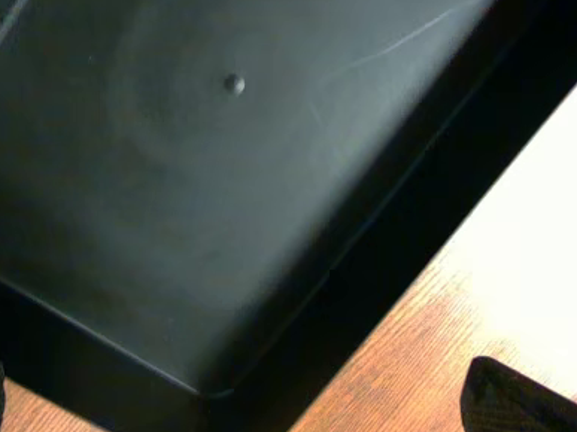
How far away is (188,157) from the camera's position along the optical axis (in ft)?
0.647

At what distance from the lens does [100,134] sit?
0.187 metres

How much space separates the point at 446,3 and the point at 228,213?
12.4cm

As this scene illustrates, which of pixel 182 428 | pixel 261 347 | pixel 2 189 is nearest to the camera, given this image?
pixel 2 189

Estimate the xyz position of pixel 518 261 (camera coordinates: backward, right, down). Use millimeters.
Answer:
(-244, 108, 21)

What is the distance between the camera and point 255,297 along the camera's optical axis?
220mm

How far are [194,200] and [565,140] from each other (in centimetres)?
16.9

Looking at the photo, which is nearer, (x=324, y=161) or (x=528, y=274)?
(x=324, y=161)

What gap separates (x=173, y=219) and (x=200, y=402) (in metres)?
0.089

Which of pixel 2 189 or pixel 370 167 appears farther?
pixel 370 167

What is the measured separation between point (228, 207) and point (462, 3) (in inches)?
5.03

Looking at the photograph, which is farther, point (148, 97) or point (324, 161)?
point (324, 161)

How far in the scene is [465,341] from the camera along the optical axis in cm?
25.1

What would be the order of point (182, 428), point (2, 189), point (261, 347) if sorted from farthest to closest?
point (261, 347)
point (182, 428)
point (2, 189)

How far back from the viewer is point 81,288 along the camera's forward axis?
0.202m

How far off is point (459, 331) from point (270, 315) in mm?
95

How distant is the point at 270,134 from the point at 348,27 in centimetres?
5.3

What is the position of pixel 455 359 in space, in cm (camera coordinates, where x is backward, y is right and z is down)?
(-25.2, 8.1, 7.1)

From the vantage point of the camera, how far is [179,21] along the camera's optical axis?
7.20 inches

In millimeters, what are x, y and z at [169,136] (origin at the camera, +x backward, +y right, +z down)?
(-194, -49, -33)

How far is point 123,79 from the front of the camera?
18.4 centimetres

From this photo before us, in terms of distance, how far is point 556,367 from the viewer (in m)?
0.265

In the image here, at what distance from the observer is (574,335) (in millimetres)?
262
